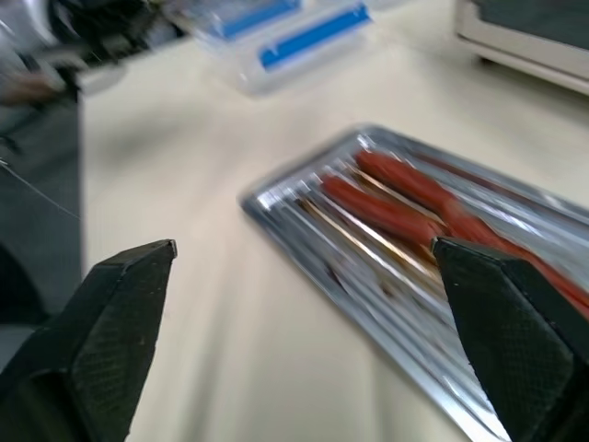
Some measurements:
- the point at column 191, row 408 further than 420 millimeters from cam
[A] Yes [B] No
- B
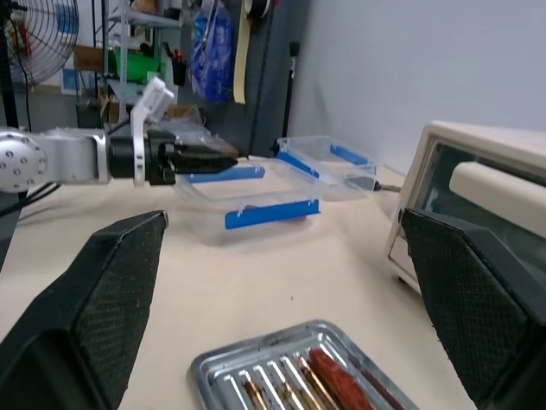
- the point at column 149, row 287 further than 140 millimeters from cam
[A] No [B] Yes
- A
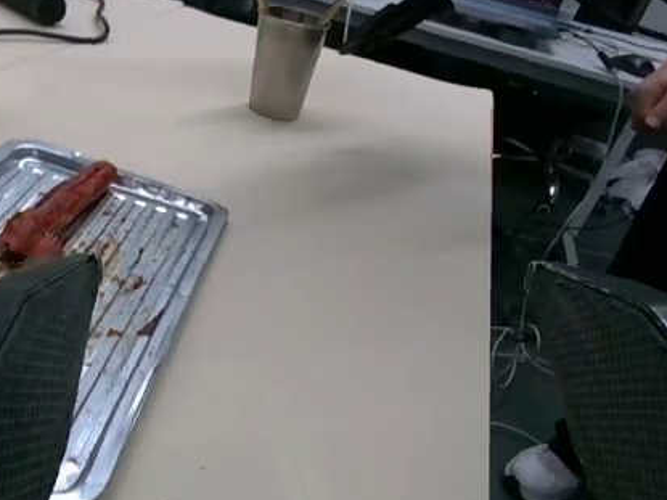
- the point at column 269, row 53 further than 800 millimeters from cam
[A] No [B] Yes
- A
